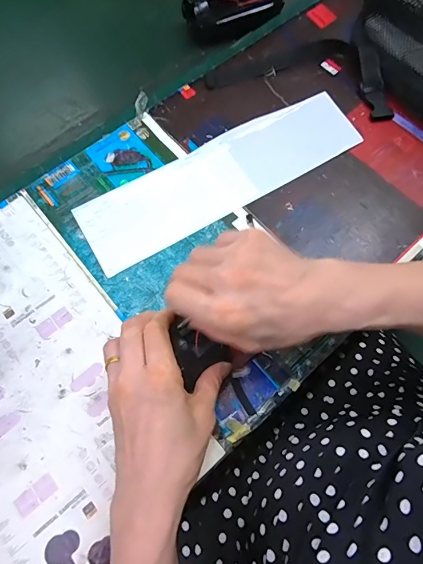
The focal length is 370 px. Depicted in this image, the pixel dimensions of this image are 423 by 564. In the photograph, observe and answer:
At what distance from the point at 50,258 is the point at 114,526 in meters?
0.280

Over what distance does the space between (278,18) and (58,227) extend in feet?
1.520

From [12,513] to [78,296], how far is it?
0.205m

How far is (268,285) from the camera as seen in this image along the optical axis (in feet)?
0.898

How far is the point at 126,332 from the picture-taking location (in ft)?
1.007

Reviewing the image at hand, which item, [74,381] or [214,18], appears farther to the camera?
[214,18]

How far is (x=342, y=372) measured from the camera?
507mm

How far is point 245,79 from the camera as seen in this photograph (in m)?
0.520

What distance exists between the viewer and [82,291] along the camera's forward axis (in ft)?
1.358

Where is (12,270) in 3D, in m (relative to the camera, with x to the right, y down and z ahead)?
(-0.225, -0.013, 0.425)

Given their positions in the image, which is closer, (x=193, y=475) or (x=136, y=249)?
(x=193, y=475)

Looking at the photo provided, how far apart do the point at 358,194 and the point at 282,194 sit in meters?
0.092

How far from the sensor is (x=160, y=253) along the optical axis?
0.429 meters

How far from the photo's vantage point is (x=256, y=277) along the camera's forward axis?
0.274 metres

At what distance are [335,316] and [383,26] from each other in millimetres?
464

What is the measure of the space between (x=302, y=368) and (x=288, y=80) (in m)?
0.393

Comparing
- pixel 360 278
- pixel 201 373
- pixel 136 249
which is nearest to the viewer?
pixel 360 278

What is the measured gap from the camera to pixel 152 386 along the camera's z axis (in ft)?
0.894

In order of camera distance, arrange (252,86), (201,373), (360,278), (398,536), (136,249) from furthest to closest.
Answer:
(252,86)
(136,249)
(201,373)
(360,278)
(398,536)

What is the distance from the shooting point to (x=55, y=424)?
0.366 m

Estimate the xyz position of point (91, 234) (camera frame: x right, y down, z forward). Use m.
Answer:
(-0.139, -0.055, 0.432)

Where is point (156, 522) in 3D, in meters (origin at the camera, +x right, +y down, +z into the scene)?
(-0.037, 0.162, 0.257)

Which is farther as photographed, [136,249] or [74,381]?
[136,249]
